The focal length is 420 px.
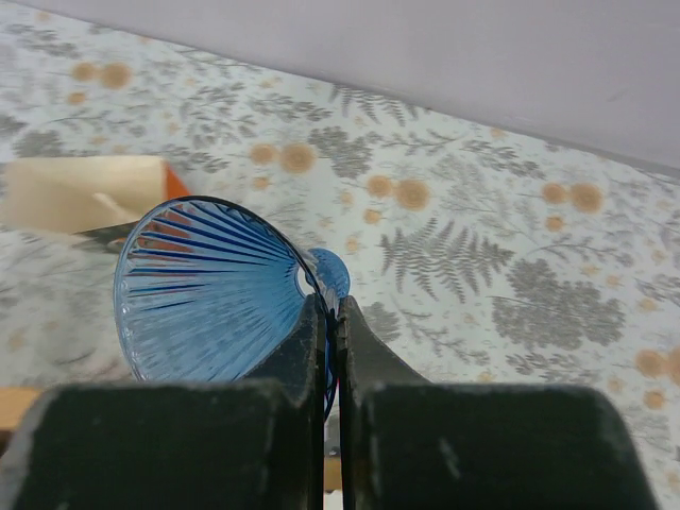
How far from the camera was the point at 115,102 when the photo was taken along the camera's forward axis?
1.703 ft

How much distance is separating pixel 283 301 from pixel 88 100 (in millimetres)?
488

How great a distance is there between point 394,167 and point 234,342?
378 mm

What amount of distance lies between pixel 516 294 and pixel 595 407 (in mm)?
484

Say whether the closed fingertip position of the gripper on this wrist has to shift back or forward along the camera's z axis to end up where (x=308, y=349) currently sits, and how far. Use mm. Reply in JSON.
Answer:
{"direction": "back", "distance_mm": 54}

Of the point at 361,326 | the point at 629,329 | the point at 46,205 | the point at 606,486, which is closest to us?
the point at 606,486

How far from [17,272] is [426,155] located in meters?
0.50

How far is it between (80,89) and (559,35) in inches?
21.79

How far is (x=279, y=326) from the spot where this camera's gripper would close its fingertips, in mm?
47

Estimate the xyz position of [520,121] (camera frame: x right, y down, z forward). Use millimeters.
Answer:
(231, -171, 525)

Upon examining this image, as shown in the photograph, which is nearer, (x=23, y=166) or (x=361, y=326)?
(x=361, y=326)

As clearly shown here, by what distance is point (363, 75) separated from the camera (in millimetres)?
520

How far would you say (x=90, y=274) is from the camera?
468 millimetres

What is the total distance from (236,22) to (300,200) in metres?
0.22

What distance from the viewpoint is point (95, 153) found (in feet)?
1.65

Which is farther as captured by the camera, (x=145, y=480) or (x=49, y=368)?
(x=49, y=368)

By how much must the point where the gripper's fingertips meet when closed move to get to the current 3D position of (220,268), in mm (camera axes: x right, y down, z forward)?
(-47, -13, 25)

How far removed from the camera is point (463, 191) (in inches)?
19.92

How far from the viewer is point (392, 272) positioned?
480mm

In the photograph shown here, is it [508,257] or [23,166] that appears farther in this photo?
[508,257]

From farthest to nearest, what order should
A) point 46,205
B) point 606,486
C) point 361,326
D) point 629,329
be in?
point 629,329 > point 46,205 > point 361,326 > point 606,486

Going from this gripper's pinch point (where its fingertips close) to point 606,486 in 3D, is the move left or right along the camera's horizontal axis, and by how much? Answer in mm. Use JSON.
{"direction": "right", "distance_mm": 21}

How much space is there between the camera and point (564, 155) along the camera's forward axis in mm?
523

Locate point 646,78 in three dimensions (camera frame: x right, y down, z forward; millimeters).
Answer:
(312, -181, 417)

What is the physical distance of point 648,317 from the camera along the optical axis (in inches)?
18.81

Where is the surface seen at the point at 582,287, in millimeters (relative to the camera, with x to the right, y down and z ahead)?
(286, 36, 483)

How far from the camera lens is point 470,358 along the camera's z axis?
0.46 meters
